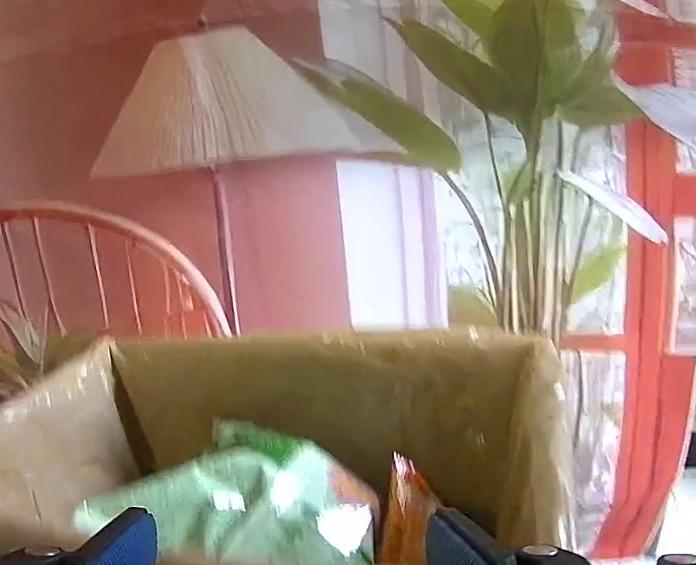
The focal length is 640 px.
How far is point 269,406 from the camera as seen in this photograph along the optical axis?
1.307 feet

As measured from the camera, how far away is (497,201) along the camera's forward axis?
0.583 metres

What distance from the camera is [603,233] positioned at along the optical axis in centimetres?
59.2

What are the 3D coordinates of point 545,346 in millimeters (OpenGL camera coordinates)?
(107, -33, -338)

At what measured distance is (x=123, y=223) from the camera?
1.866 feet

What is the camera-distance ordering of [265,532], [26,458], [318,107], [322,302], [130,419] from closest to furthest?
[265,532]
[26,458]
[130,419]
[318,107]
[322,302]

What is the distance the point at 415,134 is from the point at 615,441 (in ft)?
1.258

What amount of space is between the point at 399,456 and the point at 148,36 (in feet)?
1.340

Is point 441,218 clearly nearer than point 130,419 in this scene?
No

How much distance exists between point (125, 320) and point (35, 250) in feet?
0.370

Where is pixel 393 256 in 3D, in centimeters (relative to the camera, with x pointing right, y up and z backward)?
(4.2, 2.4, -59.5)

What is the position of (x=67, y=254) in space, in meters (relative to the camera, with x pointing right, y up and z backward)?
(-0.264, 0.031, -0.572)

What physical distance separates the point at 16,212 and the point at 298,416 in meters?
0.360

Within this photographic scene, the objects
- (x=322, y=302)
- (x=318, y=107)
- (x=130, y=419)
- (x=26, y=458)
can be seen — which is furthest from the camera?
(x=322, y=302)

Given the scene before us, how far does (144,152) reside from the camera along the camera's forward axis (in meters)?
0.552

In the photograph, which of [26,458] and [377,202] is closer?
[26,458]

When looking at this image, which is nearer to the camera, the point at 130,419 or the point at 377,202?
the point at 130,419

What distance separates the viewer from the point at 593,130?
567 millimetres

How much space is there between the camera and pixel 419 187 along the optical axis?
0.579 metres

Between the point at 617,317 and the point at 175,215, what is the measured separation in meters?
0.440

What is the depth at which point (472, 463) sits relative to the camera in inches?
14.43

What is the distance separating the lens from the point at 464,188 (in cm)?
58.1

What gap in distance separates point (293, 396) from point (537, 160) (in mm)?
329
